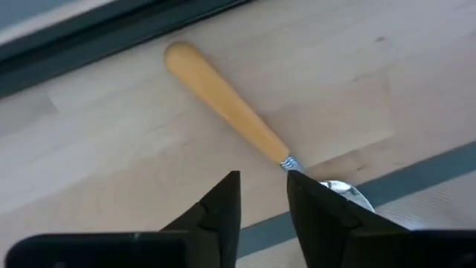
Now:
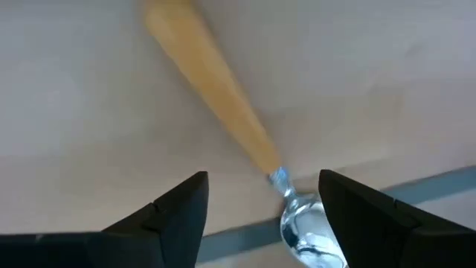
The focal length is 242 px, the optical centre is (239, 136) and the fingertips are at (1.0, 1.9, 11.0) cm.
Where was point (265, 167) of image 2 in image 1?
[277, 159]
